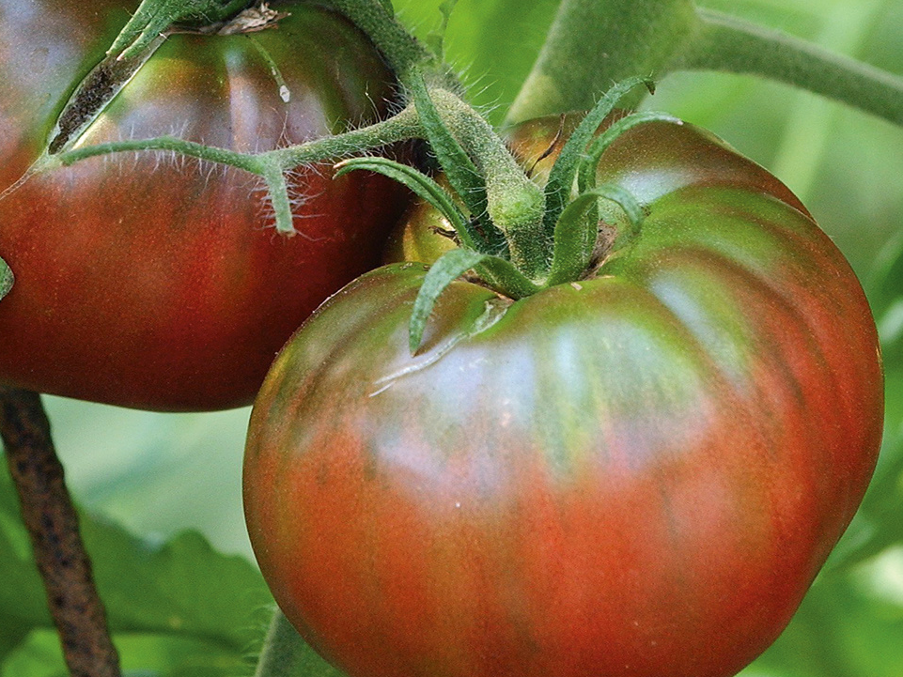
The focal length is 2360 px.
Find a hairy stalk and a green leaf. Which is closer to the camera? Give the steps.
Hairy stalk: at (275, 156), depth ≈ 32.8 cm
Green leaf: at (0, 572), depth ≈ 46.9 cm
Comparison: 32.8 < 46.9
Closer: hairy stalk
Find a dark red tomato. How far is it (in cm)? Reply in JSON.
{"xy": [574, 456], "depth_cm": 30.5}
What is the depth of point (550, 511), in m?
0.30
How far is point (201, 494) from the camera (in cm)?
60.6
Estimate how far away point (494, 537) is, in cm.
30.6
